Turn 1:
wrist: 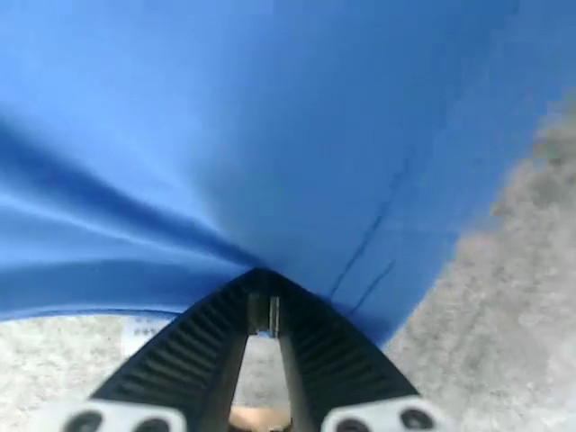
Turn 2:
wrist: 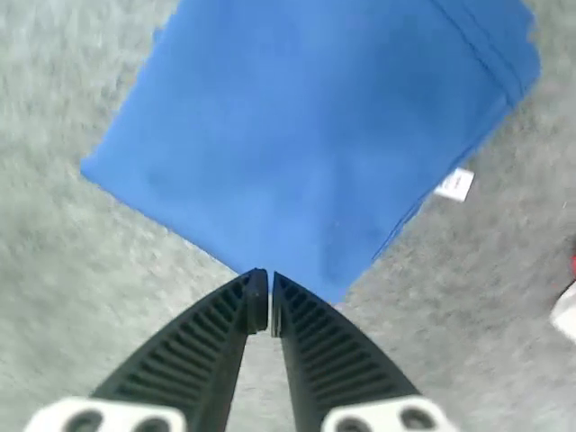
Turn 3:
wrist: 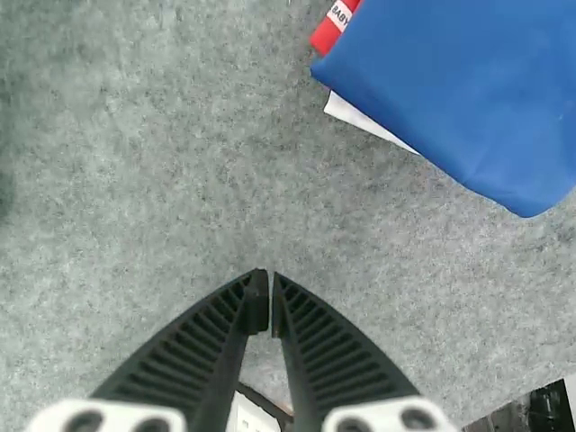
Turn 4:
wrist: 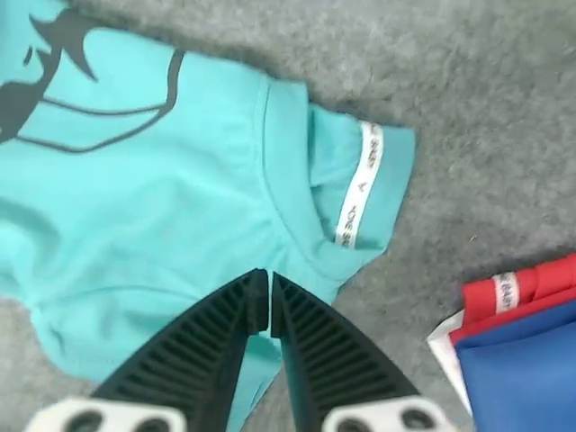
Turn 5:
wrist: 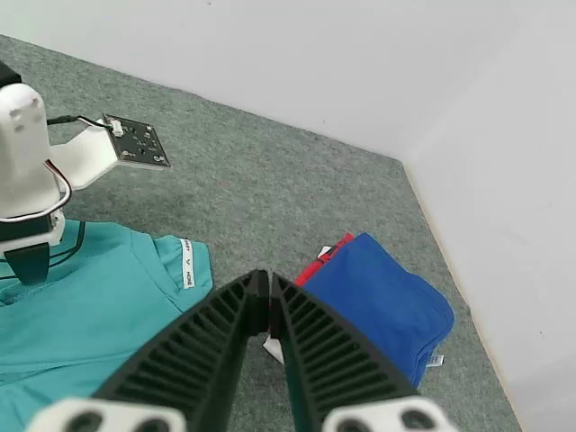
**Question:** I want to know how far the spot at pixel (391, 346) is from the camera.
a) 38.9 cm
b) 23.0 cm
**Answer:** a

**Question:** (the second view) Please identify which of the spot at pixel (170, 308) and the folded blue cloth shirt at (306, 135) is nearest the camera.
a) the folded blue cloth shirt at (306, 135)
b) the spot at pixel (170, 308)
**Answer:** a

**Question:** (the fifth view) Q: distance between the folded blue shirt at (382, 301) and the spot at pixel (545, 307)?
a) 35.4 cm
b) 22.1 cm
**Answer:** b

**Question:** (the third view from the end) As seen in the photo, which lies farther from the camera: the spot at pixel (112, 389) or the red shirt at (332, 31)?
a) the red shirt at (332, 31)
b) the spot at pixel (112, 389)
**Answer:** a

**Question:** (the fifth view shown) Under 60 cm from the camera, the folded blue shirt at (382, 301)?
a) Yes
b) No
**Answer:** a

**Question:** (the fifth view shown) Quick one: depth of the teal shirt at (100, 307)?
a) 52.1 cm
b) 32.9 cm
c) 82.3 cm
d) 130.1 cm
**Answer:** b

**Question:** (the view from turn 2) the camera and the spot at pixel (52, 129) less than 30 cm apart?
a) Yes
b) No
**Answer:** a

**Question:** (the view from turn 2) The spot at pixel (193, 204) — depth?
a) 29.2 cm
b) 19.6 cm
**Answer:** b

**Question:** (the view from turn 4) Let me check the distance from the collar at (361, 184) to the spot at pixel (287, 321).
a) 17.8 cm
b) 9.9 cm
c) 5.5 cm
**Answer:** b

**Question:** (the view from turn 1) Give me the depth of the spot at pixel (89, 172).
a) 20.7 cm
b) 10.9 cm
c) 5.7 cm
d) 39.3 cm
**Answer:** b

